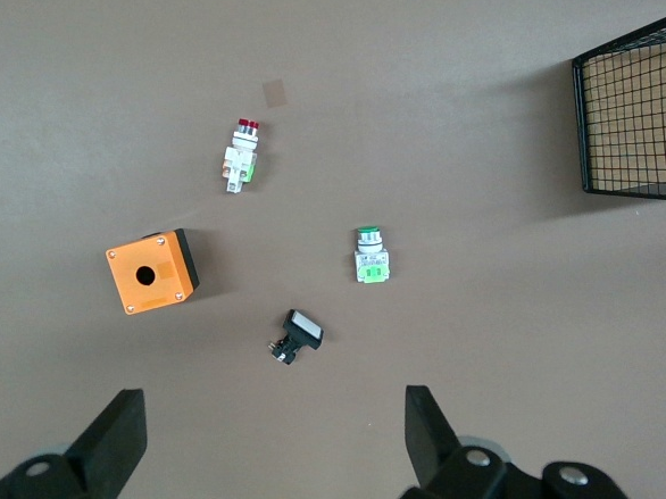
Where is the orange box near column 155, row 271 left-right relative to the gripper fingers, and how far? In meters, please. Answer in JSON. Use signs: + is left.
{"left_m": 0.153}
